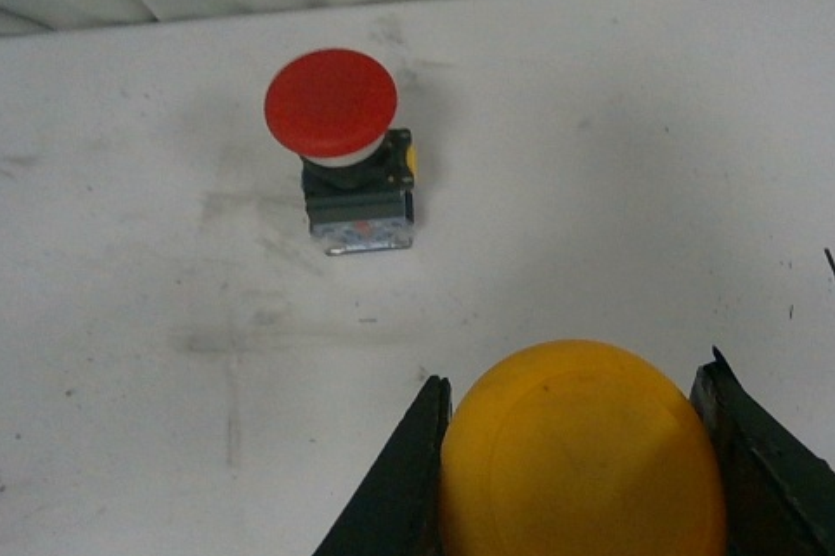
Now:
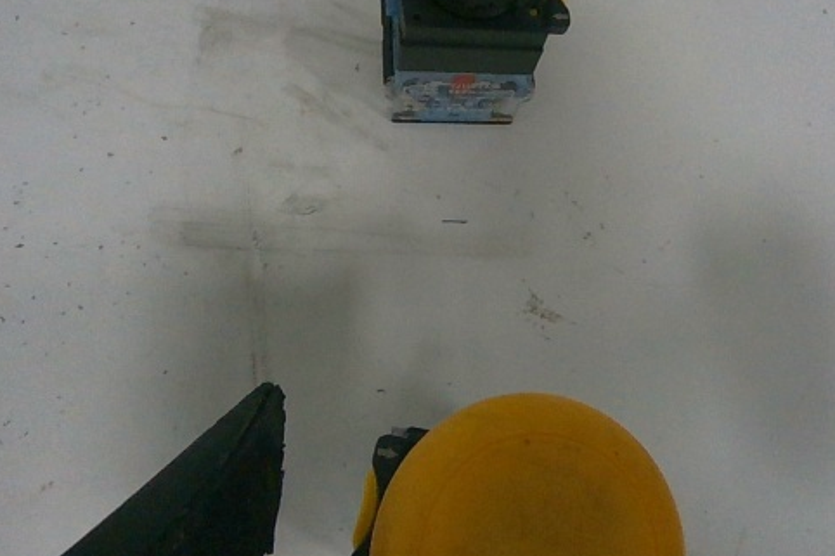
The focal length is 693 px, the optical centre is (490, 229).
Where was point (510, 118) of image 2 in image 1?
[408, 243]
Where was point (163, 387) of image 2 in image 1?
[173, 445]
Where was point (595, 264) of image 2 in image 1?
[469, 342]
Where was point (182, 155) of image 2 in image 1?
[189, 291]
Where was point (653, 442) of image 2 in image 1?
hidden
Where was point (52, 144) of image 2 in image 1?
[111, 293]
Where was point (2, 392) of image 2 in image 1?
[77, 452]
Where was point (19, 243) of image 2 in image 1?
[90, 358]
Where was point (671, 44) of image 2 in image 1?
[536, 173]
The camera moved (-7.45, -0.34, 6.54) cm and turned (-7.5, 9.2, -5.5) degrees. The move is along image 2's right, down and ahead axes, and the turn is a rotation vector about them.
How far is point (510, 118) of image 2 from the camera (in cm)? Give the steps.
Match in image 1: (408, 243)
Lens distortion: small
Corrected for the turn = (408, 243) rotated by (7.5, -9.2, 5.5) degrees = (294, 137)
Disparity in x = 294 - 510 = -216 px
Pixels from centre = 294 - 490 = -196 px
Depth = (focal length * move right - pixels from centre * move ahead) / disparity = (693 * (-7.45) - (-196) * 6.54) / (-216) = (-5162.85 - (-1281.84)) / (-216) = -3881.01 / (-216) = 18.0 cm
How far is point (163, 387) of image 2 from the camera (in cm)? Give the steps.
Match in image 1: (173, 445)
Lens distortion: small
Corrected for the turn = (173, 445) rotated by (7.5, -9.2, 5.5) degrees = (22, 326)
Disparity in x = 22 - 163 = -141 px
Pixels from centre = 22 - 490 = -468 px
Depth = (focal length * move right - pixels from centre * move ahead) / disparity = (693 * (-7.45) - (-468) * 6.54) / (-141) = (-5162.85 - (-3060.72)) / (-141) = -2102.13 / (-141) = 14.9 cm
